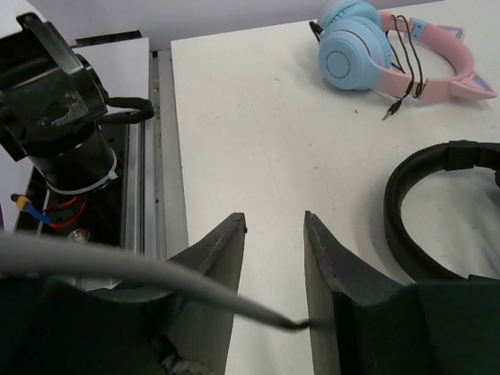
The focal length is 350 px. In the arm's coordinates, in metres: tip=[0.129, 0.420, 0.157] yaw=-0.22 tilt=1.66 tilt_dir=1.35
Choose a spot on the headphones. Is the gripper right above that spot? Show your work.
Headphones: at (350, 30)
Spot straight below the gripper: (282, 342)
Offset right in the picture ≈ 0.074 m
Offset up in the picture ≈ 0.306 m
Picture right, in the arm's axes = (cos(yaw), sin(yaw)) = (cos(-0.22), sin(-0.22)) = (0.976, -0.218)
Picture up, in the arm's axes = (-sin(yaw), cos(yaw)) = (0.218, 0.976)
Move = offset right × picture right + offset up × picture up = 0.074 × (0.976, -0.218) + 0.306 × (0.218, 0.976) = (0.139, 0.283) m
New position = tip + move = (0.129, 0.420) + (0.139, 0.283) = (0.268, 0.703) m
Distance to move = √(0.139² + 0.283²) = 0.315 m
Lined up (within 0.02 m)? 0.315 ≥ 0.02, so no
